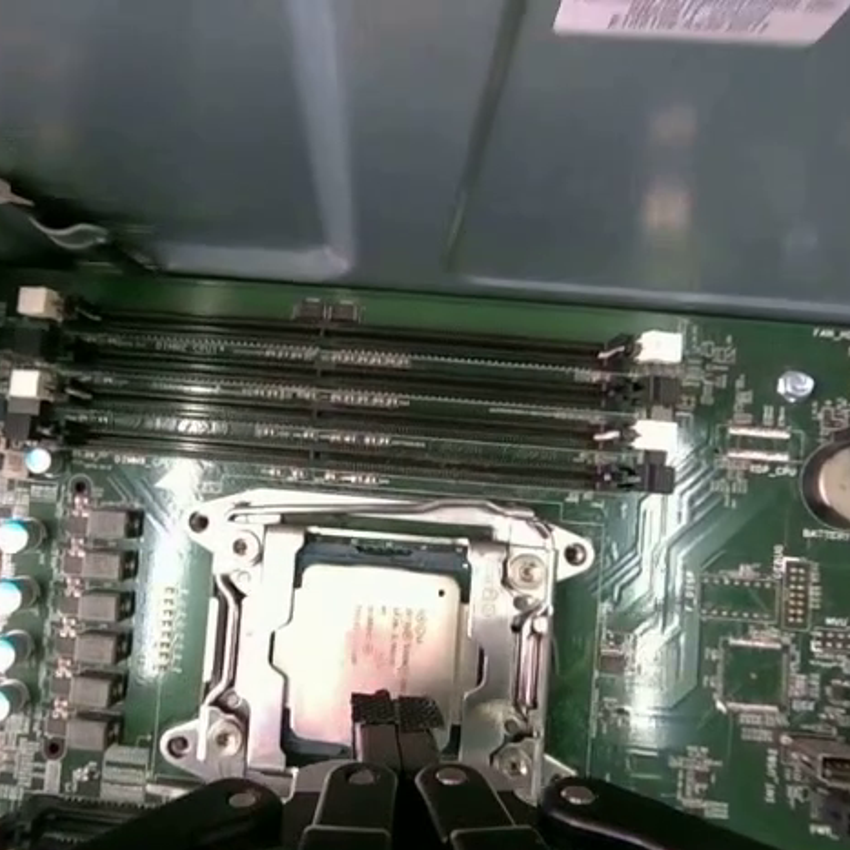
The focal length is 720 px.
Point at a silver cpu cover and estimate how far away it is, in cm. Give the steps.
Position in the image: (348, 592)
Edge pixels: (212, 636), (546, 655)
Size in pixels = √((546 − 212)² + (655 − 636)²) = 335 px
Real size ≈ 8.1 cm
Distance = focal length × real size / size in pixels = 720 × 8.1 / 335 = 17.4 cm
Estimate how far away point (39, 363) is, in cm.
17.6
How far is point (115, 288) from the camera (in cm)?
18.8
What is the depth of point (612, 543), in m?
0.179
